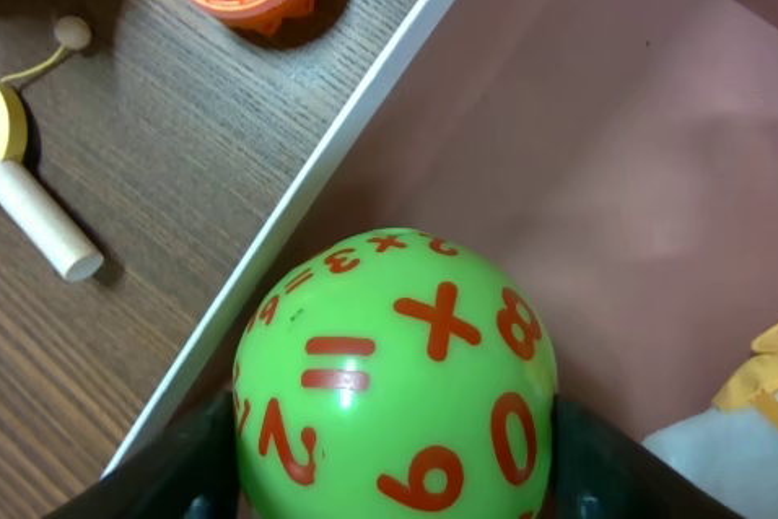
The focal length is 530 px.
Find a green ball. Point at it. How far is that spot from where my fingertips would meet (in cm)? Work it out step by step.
Where the fingertips would meet: pixel (405, 418), depth ~ 9.5 cm
Green ball: pixel (396, 363), depth ~ 7.7 cm
Ahead = object depth - fingertip depth = 7.7 - 9.5 = -1.8 cm
Right of the fingertips ~ -0.1 cm
Down from the fingertips ~ -1.5 cm
Straight-line distance = sqrt(ahead**2 + right**2 + down**2) = sqrt((-1.8)**2 + (-0.1)**2 + (-1.5)**2) = 2.3 cm
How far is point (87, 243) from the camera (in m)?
0.195
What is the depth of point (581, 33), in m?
0.174
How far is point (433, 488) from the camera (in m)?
0.073
